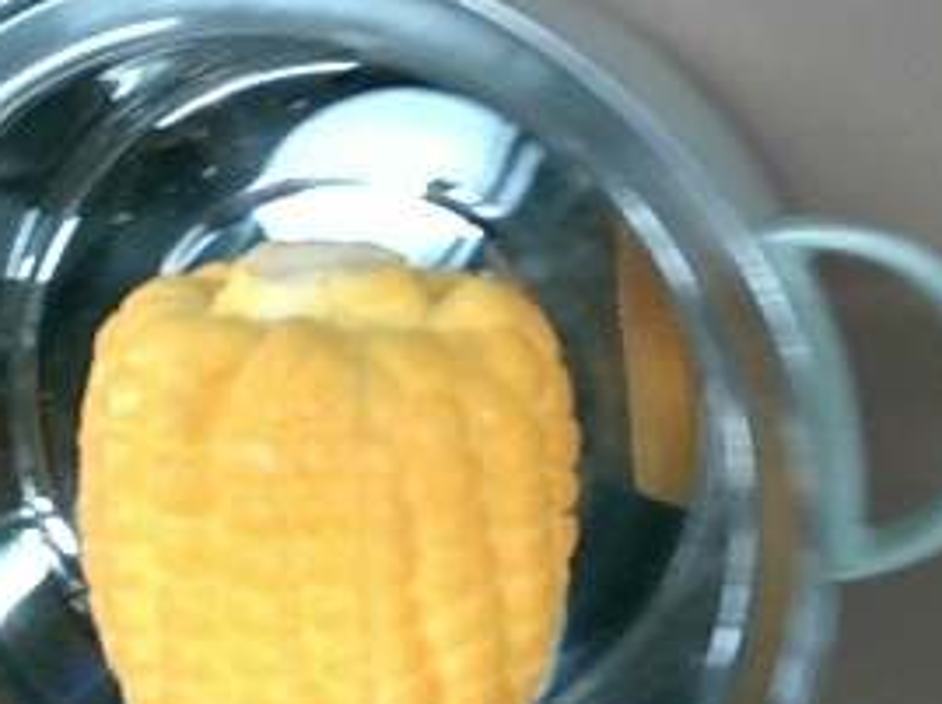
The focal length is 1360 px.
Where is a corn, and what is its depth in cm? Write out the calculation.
Pixel: (330, 439)
Edge pixels: (113, 667), (548, 667)
Size in the image = 548 - 113 = 435 px
Actual size ≈ 4.1 cm
Depth = focal length · actual size / size in the image = 1360 · 4.1 / 435 = 12.8 cm
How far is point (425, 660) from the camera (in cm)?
12.3
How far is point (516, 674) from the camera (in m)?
0.13
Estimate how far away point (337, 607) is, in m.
0.12
